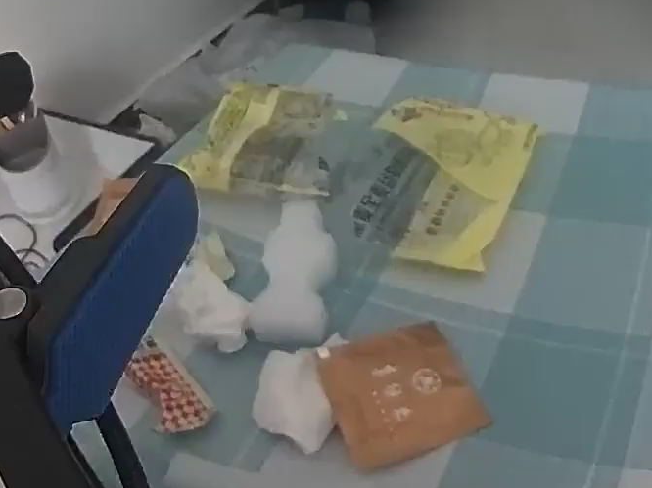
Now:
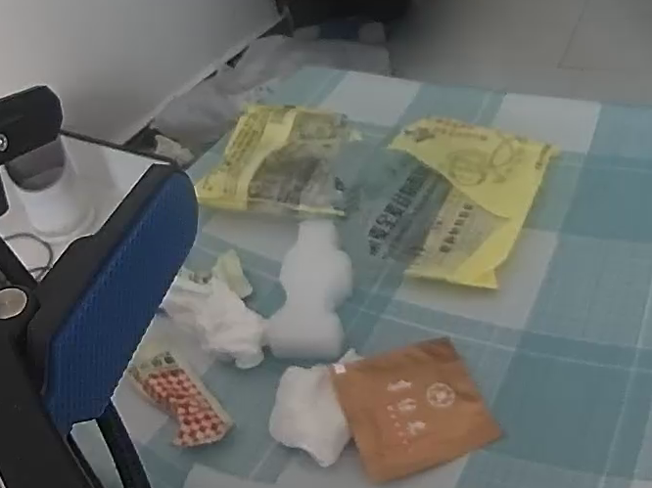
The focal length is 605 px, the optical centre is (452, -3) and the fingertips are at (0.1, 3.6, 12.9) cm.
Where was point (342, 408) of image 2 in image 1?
[326, 393]
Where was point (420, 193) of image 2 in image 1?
[405, 173]
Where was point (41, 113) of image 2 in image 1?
[10, 82]
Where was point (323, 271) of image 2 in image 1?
[307, 253]
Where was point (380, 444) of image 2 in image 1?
[365, 431]
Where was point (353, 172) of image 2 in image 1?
[338, 152]
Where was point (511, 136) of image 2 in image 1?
[498, 116]
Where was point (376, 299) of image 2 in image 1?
[361, 282]
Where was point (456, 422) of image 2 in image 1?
[442, 408]
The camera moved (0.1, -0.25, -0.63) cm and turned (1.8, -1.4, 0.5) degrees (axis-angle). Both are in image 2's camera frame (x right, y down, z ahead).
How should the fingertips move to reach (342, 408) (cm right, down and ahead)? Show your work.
Match in image 1: (326, 393)
Lens distortion: too large to triangulate
Depth ≈ 22.2 cm
Right of the camera ≈ -4.9 cm
Down from the camera ≈ 18.4 cm
From the fingertips = (right, down, depth) − fingertips = (-4.9, 18.4, 22.2) − (0.1, 3.6, 12.9) = (-5.0, 14.8, 9.3) cm
Would closing now pinch that exact spot? no
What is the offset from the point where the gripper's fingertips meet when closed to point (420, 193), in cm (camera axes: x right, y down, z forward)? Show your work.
Match in image 1: (405, 173)
Lens distortion: small
With the camera's turn undone = (405, 173) rotated by (-1.8, 1.4, -0.5) degrees = (421, 194)
Shift in x = 421 − 420 = 1 px, too small to triangulate
Depth ≈ 35.0 cm
Right of the camera ≈ -1.9 cm
Down from the camera ≈ 11.7 cm
From the fingertips = (right, down, depth) − fingertips = (-1.9, 11.7, 35.0) − (0.1, 3.6, 12.9) = (-2.0, 8.1, 22.1) cm
Would closing now pinch that exact spot? no
